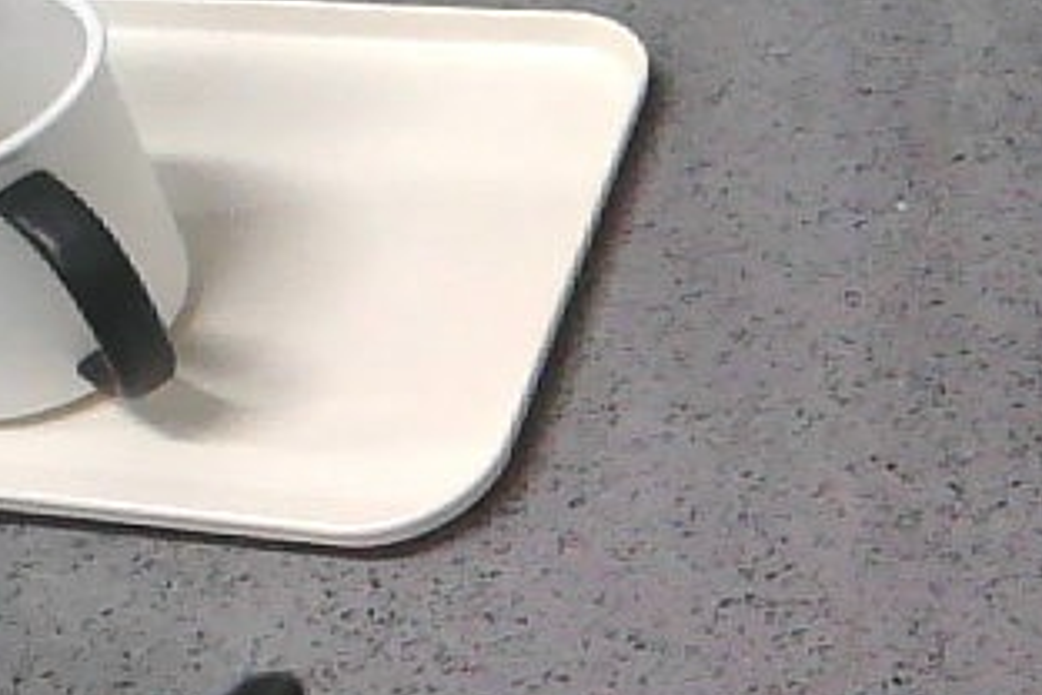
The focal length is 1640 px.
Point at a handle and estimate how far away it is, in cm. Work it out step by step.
Location: (131, 359)
Endpoints: (32, 176), (145, 392)
Apparent size = sqrt((145 - 32)**2 + (392 - 176)**2) = 244 px
Actual size ~ 5.9 cm
Distance from the camera = focal length * actual size / apparent size = 1640 * 5.9 / 244 = 39.7 cm
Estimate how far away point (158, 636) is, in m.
0.395
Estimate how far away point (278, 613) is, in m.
0.396
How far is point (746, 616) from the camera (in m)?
0.382
